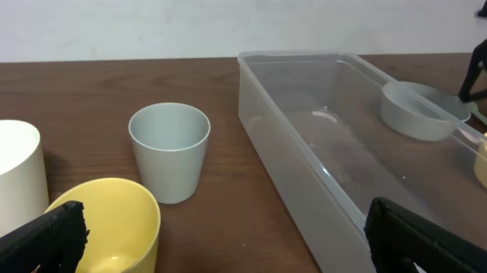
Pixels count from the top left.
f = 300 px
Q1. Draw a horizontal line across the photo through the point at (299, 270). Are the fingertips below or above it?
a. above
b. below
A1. a.

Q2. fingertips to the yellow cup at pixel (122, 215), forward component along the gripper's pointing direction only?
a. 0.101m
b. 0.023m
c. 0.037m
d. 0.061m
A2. a.

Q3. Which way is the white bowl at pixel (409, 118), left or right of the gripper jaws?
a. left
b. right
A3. b.

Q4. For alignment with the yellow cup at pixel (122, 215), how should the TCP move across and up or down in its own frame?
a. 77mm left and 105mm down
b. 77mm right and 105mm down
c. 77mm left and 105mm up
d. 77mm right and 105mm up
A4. a.

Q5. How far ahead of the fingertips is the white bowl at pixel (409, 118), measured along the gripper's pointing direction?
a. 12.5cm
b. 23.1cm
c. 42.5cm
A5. b.

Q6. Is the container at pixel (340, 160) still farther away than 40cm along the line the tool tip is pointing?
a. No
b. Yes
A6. a.

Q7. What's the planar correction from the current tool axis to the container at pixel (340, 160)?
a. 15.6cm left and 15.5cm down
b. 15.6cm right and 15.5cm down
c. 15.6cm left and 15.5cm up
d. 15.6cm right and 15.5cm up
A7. b.

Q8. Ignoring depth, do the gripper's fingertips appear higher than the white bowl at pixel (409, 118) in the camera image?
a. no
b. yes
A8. a.

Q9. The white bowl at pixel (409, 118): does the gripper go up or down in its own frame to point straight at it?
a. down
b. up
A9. a.

